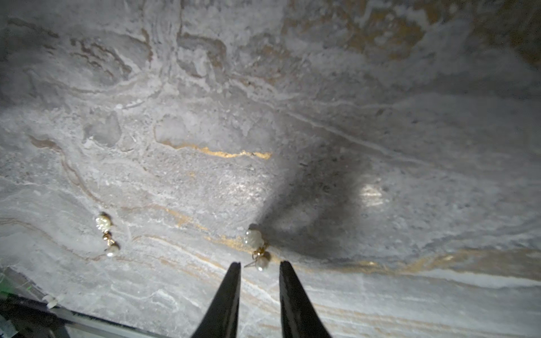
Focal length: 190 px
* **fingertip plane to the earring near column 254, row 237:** 2 cm
